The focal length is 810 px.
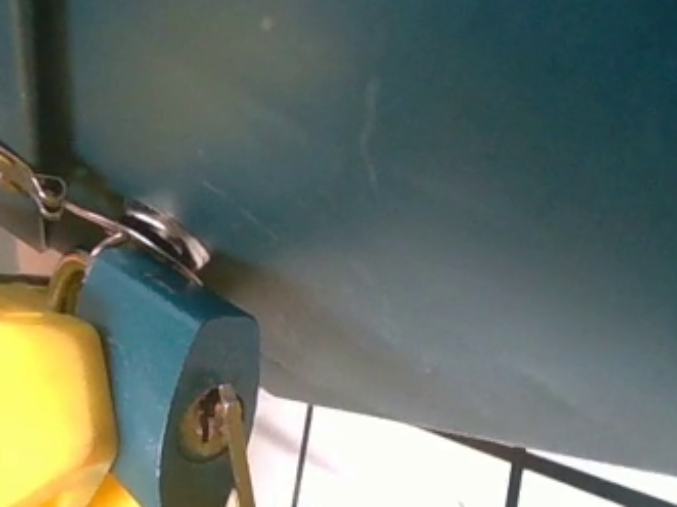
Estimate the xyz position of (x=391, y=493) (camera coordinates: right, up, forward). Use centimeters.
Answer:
(1.5, -6.7, 22.9)

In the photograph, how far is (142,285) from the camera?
0.272 feet

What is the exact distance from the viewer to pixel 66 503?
8.8 centimetres

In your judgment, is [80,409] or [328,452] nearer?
[80,409]

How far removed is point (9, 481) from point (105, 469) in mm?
11

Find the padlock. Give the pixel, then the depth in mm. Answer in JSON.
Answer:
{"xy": [178, 379], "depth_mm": 78}

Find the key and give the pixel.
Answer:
[240,467]

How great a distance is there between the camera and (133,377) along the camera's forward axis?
84 mm

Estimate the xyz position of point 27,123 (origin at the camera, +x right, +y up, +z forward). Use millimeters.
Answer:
(-29, 12, 72)

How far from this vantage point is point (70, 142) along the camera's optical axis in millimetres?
75

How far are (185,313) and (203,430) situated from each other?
1.3 cm

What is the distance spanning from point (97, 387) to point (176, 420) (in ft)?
0.042

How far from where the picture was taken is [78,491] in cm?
8.7

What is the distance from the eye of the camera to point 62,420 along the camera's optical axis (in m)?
0.086

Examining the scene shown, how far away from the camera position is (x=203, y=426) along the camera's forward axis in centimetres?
8.2

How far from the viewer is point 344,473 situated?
251mm

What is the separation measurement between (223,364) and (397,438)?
0.521 ft
